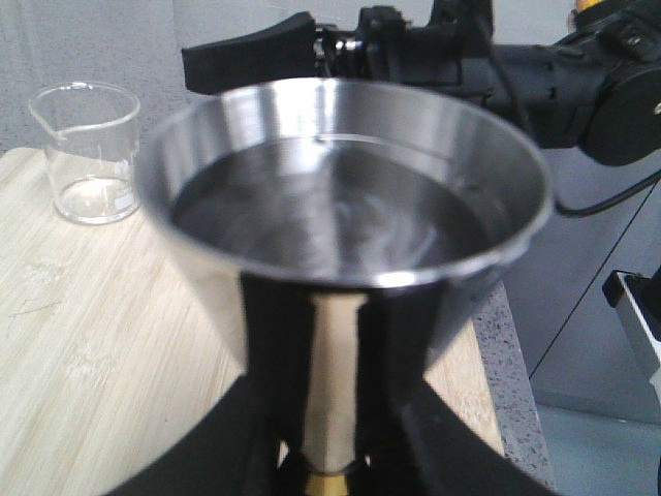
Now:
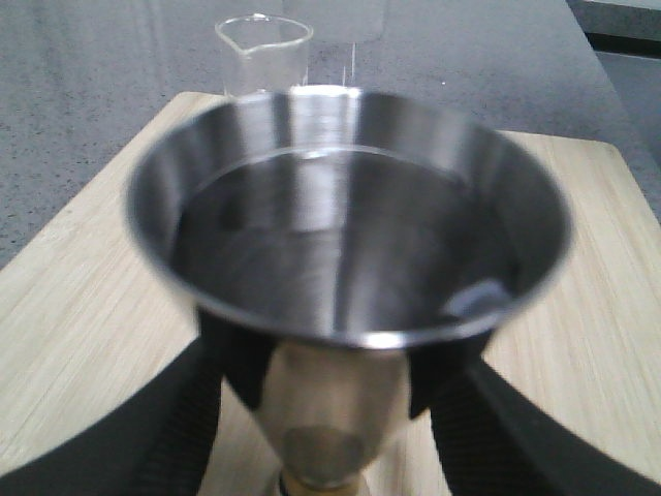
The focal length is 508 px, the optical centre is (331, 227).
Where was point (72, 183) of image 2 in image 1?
out of view
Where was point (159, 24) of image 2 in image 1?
[12, 51]
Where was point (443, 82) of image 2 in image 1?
hidden
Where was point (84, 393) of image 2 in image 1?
out of view
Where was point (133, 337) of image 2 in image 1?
out of view
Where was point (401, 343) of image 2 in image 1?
moved
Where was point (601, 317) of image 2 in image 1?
hidden
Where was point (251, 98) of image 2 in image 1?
moved
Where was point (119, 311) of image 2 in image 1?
out of view
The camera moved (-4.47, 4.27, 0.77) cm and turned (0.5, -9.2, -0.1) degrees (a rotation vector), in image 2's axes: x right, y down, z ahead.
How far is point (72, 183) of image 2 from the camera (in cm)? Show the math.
In image 1: out of view, so can't triangulate
Depth: about 28.3 cm
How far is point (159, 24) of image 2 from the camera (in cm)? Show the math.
In image 1: (12, 51)
Lens distortion: small
With the camera's turn undone = (12, 51) rotated by (-0.5, 9.2, 0.1) degrees = (117, 69)
Disparity in y = 69 - 24 = 45 px
Pixels from centre = 69 - 227 = -158 px
Depth = (focal length * move down - pixels from centre * move ahead) / disparity = (508 * 4.27 - (-158) * 0.77) / 45 = (2169.16 - (-121.66)) / 45 = 2290.82 / 45 = 50.9 cm
